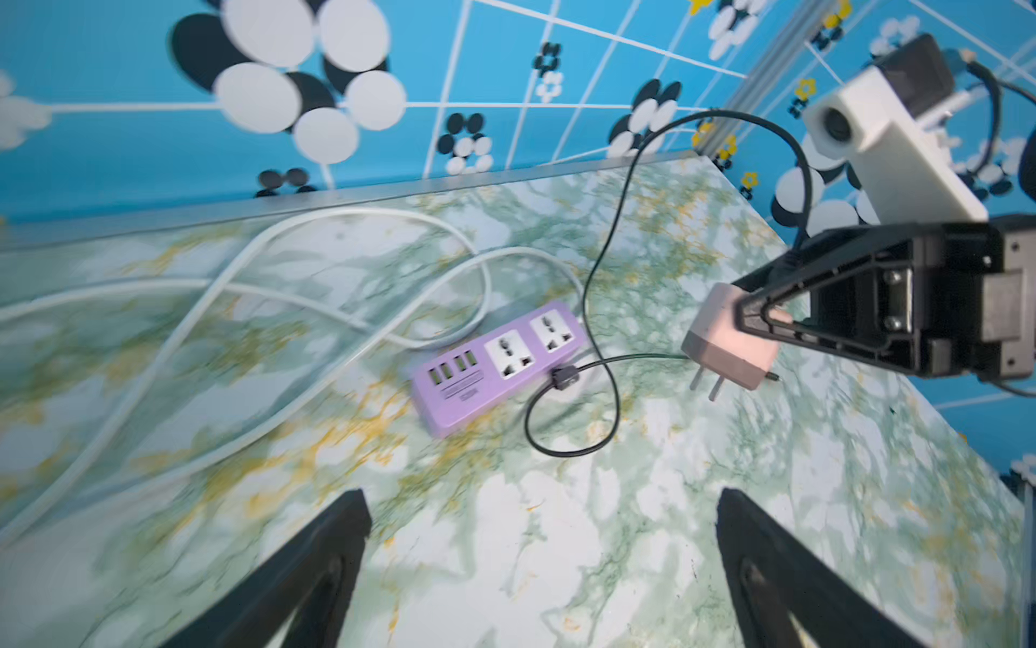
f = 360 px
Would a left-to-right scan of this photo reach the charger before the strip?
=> no
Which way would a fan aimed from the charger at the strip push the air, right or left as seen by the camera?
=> left
